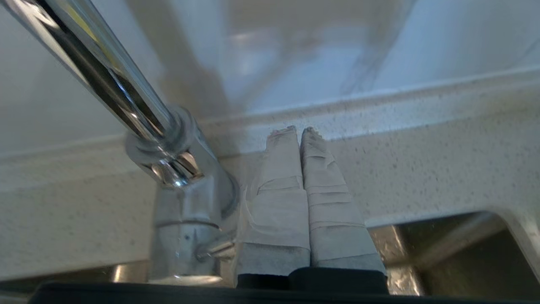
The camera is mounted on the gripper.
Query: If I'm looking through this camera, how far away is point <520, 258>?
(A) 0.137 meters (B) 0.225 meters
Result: (B) 0.225 meters
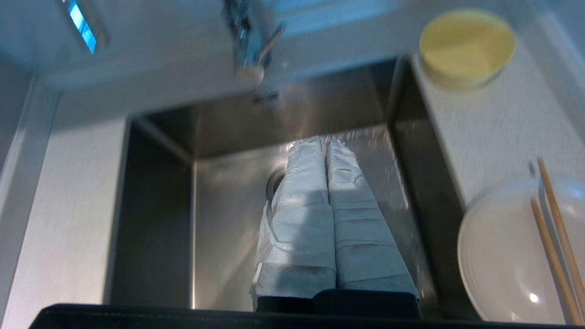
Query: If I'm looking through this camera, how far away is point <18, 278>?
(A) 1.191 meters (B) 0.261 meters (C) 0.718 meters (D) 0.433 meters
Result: (D) 0.433 meters
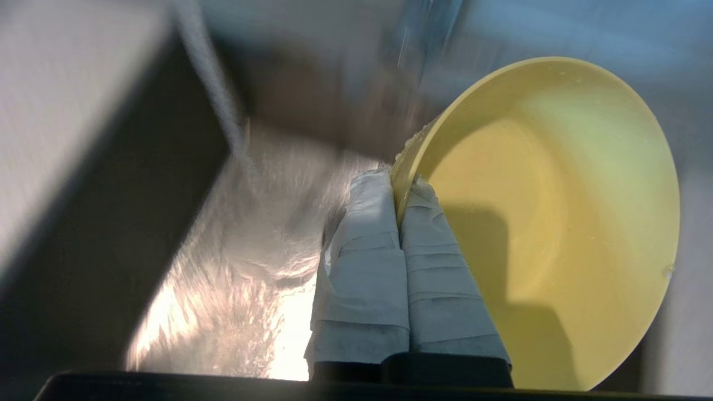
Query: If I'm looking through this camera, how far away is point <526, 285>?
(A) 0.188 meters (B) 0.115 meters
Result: (A) 0.188 meters
